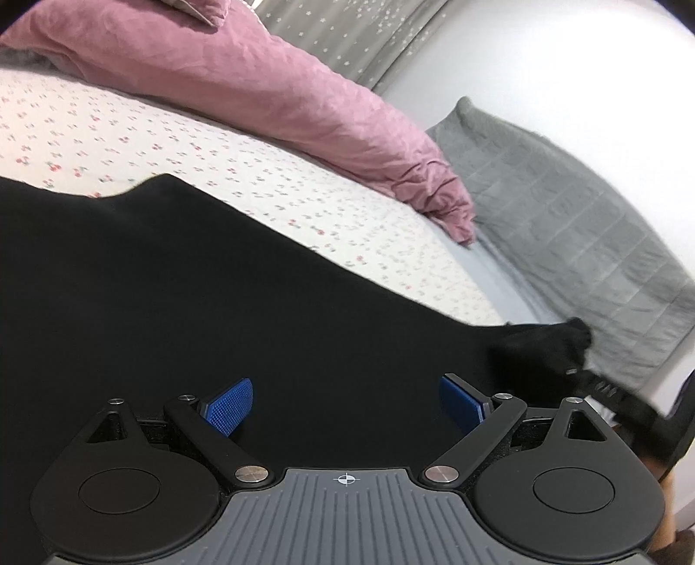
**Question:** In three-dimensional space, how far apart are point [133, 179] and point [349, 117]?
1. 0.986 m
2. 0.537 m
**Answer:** 2

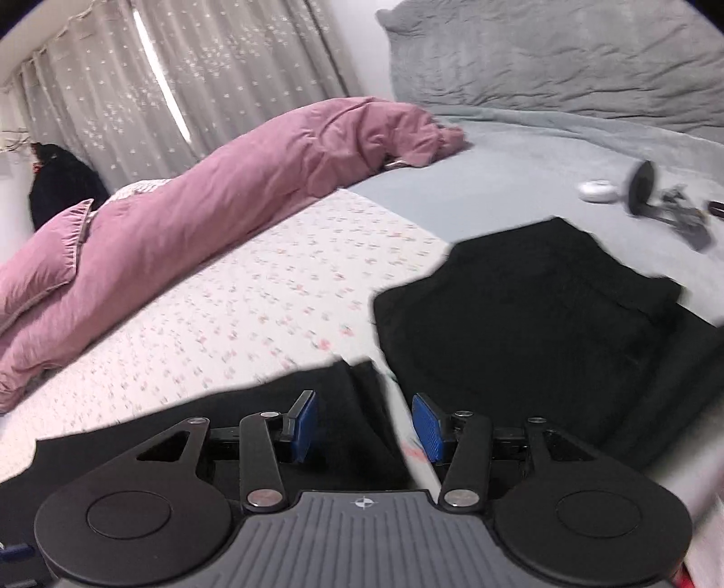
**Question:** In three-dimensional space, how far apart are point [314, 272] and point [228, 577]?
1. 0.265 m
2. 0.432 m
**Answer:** 2

